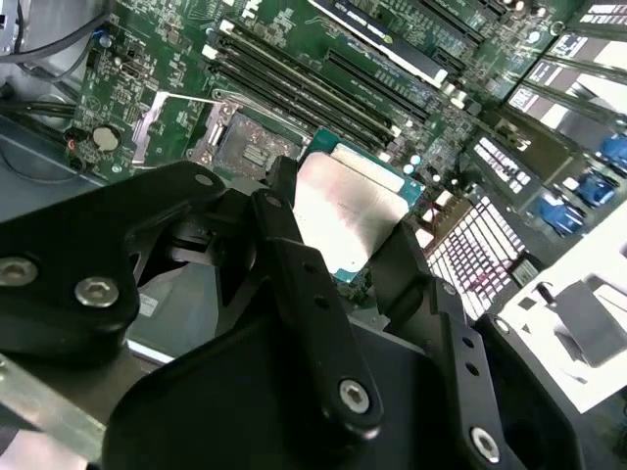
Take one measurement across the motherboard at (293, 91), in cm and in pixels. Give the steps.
True size ≈ 33.3 cm
Edge pixels: (81, 91), (511, 91)
Apparent size = 511 − 81 = 430 px
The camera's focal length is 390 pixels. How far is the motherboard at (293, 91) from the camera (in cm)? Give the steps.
Distance = focal length × true size / apparent size = 390 × 33.3 / 430 = 30.2 cm
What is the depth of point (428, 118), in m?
0.303
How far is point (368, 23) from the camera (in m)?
0.210
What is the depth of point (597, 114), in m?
0.204
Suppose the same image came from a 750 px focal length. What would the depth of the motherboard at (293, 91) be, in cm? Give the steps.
Distance = focal length × true size / apparent size = 750 × 33.3 / 430 = 58.1 cm
